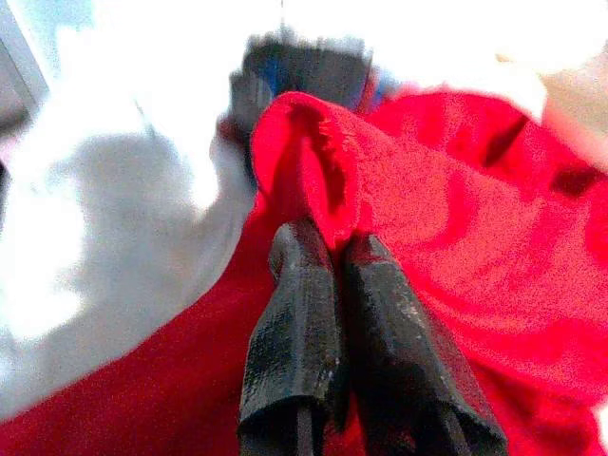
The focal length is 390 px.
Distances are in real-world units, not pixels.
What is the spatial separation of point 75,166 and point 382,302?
189mm

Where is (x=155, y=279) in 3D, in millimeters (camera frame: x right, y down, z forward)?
(-69, 28, 180)

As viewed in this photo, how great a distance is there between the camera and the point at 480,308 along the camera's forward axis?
0.382 ft

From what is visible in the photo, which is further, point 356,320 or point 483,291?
point 483,291

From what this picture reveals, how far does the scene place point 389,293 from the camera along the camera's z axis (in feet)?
0.22

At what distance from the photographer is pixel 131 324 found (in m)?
0.17

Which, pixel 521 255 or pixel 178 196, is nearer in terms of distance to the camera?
pixel 521 255

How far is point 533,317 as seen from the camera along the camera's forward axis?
12.3 centimetres

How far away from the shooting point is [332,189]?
0.09 m

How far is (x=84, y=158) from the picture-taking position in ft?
0.65

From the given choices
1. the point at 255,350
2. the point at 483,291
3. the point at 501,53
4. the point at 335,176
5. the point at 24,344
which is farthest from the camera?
the point at 501,53

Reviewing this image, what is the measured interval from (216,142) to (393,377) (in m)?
0.17

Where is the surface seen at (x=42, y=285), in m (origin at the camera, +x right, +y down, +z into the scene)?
(-0.120, 0.030, 0.176)

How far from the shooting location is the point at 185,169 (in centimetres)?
19.3

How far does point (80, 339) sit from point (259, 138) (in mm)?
125

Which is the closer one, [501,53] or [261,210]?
[261,210]

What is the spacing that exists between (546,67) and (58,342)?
0.31m

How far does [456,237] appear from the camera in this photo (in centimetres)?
11.7

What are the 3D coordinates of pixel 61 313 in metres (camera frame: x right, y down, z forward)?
(-0.107, 0.041, 0.170)

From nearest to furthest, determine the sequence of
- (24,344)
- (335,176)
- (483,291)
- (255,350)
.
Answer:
(255,350) < (335,176) < (483,291) < (24,344)

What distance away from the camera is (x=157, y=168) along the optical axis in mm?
194

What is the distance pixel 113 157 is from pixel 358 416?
0.600ft

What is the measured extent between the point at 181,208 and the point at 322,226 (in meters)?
0.13
